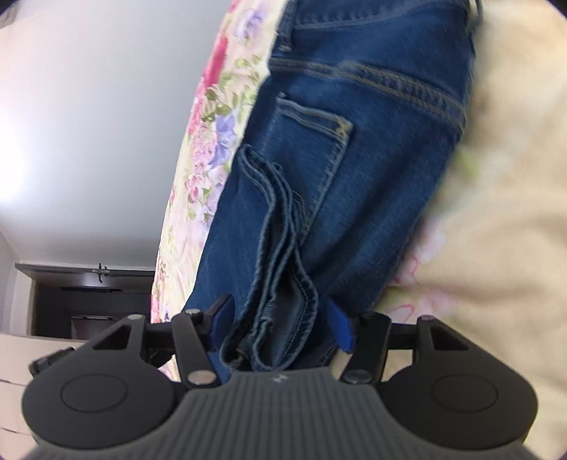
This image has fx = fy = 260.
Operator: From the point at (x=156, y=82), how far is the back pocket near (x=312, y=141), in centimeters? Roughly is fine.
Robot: 166
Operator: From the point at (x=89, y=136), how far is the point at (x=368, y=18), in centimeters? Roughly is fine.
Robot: 200
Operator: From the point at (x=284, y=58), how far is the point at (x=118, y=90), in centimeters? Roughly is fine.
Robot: 165
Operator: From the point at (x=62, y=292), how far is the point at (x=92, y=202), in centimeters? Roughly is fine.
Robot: 291
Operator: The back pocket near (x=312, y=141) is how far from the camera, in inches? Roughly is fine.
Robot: 7
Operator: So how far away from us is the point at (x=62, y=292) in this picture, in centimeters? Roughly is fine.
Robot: 337
